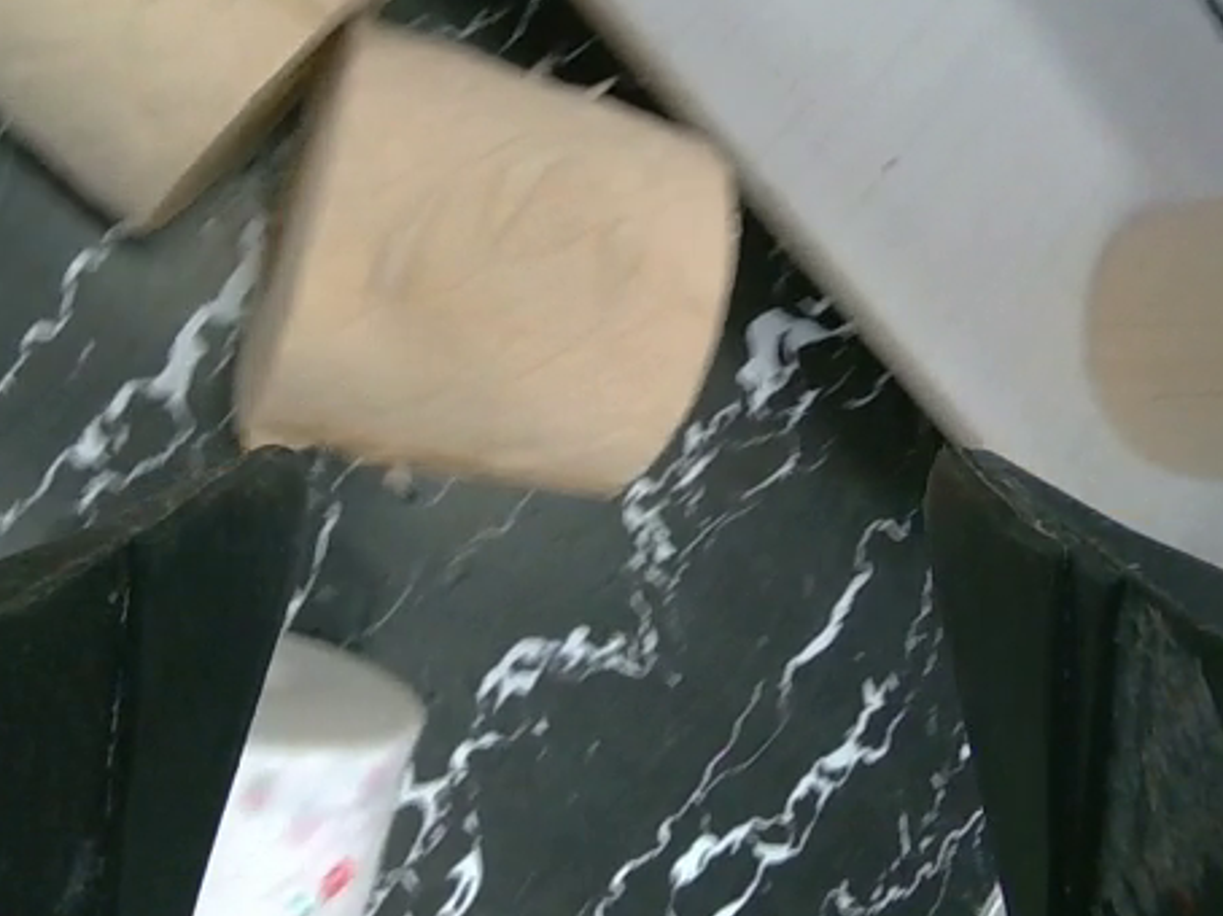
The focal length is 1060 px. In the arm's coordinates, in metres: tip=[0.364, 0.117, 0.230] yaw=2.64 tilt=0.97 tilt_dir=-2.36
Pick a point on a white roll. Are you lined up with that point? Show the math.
White roll: pixel (289, 874)
Going straight down, the gripper lands at: (434, 428)
Gap right in the image: about -0.033 m
Gap up in the image: about -0.102 m
Image right, in the arm's axes = (cos(yaw), sin(yaw)) = (cos(2.64), sin(2.64)) = (-0.877, 0.481)
Image up, in the arm's axes = (-sin(yaw), cos(yaw)) = (-0.481, -0.877)
Move = gap right * image right + gap up * image up = -0.033 * (-0.877, 0.481) + (-0.102) * (-0.481, -0.877) = (0.078, 0.074) m
New position = tip + move = (0.364, 0.117) + (0.078, 0.074) = (0.442, 0.191) m
Length of the move = sqrt(0.078^2 + 0.074^2) = 0.108 m
Lined up (within 0.02 m)? 0.108 >= 0.02, so no
